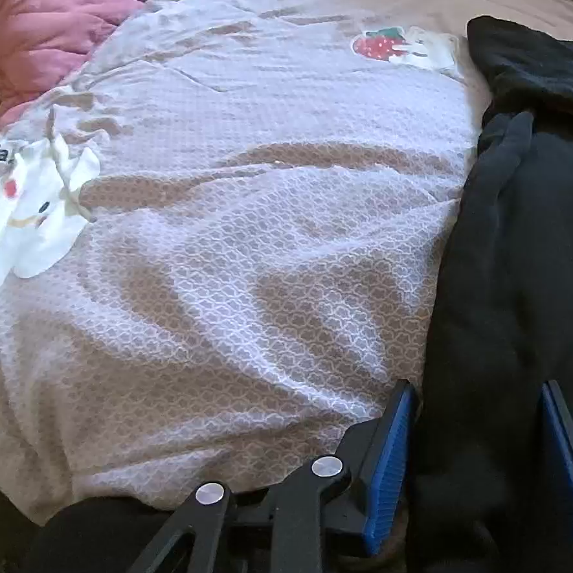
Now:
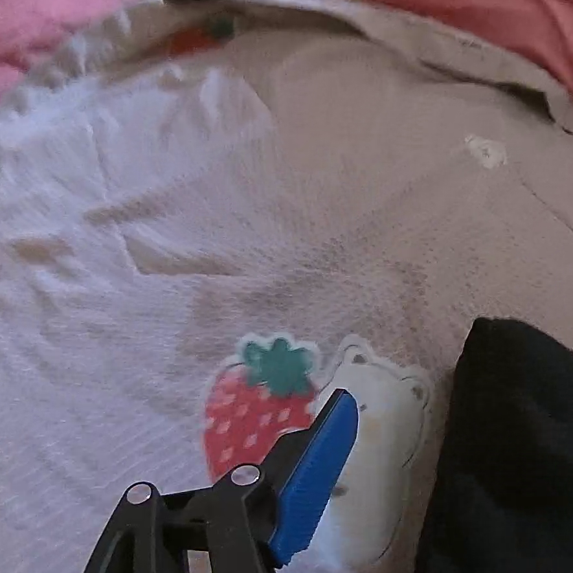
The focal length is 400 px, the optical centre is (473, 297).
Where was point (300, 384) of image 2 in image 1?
[397, 37]
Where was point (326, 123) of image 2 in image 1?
out of view
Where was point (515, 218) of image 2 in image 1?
[481, 5]
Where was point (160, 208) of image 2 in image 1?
[299, 11]
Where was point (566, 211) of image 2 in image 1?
[510, 5]
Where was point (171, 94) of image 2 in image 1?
out of view
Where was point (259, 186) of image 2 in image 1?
[348, 1]
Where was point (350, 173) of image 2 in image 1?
out of view
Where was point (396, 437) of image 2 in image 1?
[446, 47]
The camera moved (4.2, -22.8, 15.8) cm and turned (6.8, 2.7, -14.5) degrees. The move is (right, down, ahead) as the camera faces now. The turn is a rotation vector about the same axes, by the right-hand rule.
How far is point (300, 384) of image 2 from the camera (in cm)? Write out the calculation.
In image 1: (397, 37)
Lens distortion: too large to triangulate
Estimated depth: about 14.2 cm
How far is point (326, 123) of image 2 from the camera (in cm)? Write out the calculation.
In image 1: out of view, so can't triangulate
Estimated depth: about 22.1 cm
